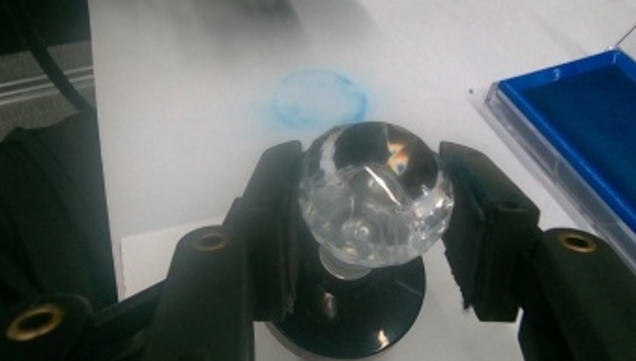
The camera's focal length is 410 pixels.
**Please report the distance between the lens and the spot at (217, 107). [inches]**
8.1

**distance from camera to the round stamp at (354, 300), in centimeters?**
10.1

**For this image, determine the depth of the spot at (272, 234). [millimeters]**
76

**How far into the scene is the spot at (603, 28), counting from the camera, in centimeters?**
25.5

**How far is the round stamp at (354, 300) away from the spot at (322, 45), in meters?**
0.174

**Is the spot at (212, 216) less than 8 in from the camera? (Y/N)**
Y

